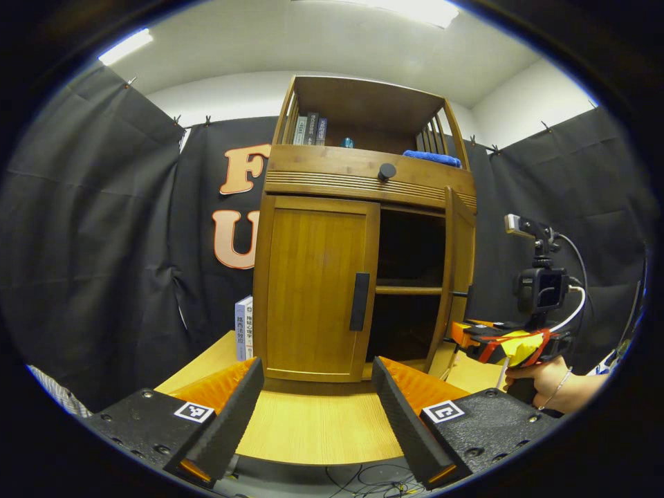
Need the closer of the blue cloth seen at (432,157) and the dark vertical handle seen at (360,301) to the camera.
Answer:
dark vertical handle
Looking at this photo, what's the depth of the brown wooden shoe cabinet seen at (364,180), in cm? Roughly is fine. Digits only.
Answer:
50
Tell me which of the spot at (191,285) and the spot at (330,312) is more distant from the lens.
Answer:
spot at (191,285)
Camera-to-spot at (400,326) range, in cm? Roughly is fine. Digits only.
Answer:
89
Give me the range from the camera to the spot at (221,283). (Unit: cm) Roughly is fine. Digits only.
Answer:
102
